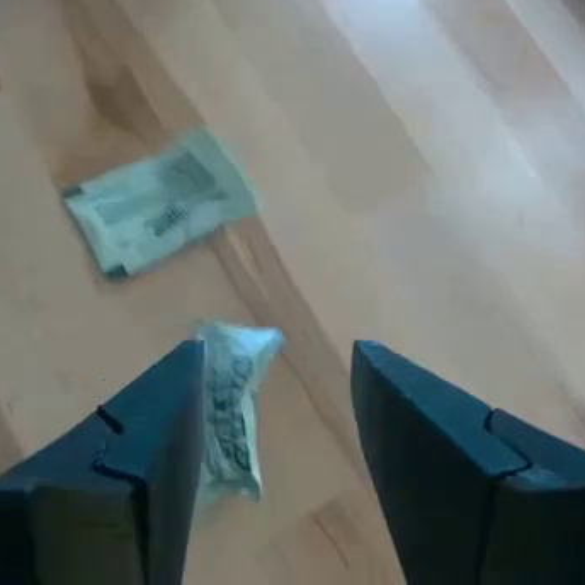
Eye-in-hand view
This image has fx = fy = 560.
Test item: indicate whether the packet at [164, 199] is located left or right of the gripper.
That's left.
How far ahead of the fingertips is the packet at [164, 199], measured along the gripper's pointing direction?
Around 9.0 cm forward.
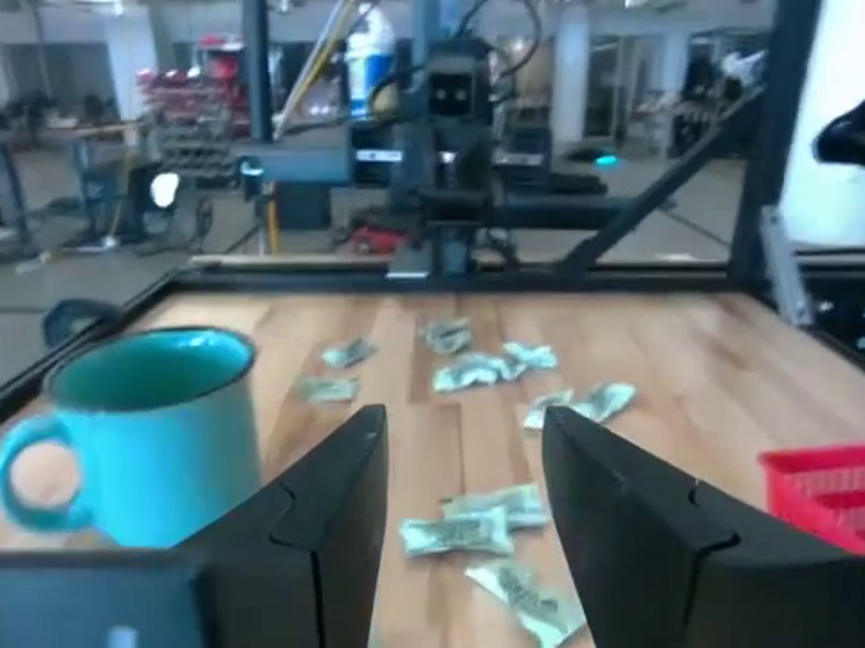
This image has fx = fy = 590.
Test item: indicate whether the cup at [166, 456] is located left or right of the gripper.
That's left.
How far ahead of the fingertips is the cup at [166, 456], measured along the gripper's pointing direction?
Around 15.8 cm forward.
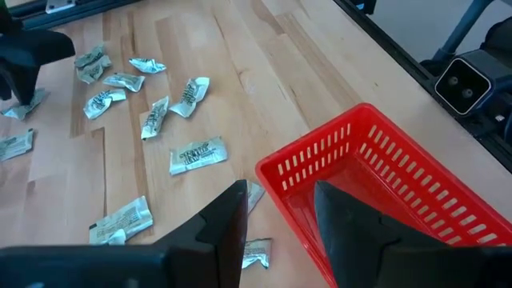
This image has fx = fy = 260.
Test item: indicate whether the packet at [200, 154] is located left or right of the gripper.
That's left.
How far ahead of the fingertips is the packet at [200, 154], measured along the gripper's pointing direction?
Around 15.5 cm forward.
